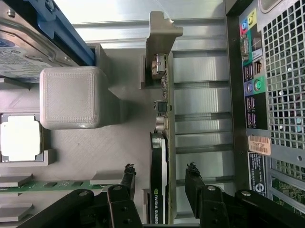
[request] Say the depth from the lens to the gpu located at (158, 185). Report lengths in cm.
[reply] Roughly 14.8cm from the viewpoint.
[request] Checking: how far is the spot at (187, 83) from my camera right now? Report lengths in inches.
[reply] It's roughly 9.2in from the lens.
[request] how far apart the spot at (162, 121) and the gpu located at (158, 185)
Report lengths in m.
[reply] About 0.051m apart.
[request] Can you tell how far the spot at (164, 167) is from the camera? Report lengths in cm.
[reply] 14.7cm or so.
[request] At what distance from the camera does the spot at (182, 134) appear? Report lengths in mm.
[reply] Somewhere near 232mm.
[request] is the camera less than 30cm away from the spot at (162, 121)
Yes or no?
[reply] Yes.
